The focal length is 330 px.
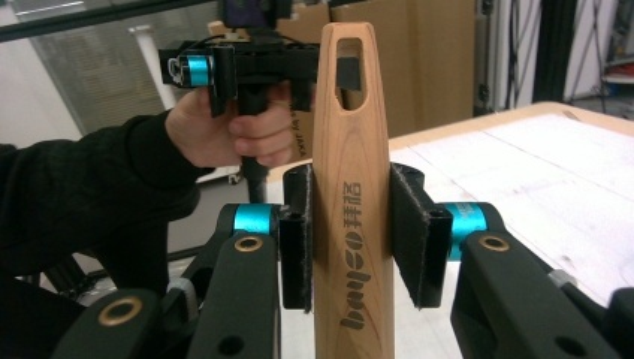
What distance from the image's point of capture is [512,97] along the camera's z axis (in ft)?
4.088

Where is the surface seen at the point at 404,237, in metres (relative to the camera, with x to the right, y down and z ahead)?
(0.023, 0.015, 0.084)

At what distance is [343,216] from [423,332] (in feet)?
0.650

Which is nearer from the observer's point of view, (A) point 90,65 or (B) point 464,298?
(B) point 464,298

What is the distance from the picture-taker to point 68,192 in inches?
12.65

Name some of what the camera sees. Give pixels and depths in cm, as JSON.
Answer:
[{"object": "handle", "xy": [352, 186], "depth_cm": 8.9}]

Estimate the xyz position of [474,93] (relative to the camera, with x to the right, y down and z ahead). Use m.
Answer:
(1.043, -0.570, 2.122)

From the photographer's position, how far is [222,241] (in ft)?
0.264

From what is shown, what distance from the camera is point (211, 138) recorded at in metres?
0.294

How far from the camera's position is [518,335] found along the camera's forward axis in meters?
0.047

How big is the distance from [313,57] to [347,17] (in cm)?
166.5

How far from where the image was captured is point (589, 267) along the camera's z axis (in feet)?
0.866

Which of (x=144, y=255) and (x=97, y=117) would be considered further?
(x=97, y=117)

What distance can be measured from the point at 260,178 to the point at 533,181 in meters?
0.327

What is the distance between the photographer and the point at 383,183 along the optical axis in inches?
3.58

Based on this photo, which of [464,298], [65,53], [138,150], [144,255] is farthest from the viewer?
[65,53]

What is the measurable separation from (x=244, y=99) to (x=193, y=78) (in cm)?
6.9

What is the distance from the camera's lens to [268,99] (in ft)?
0.872
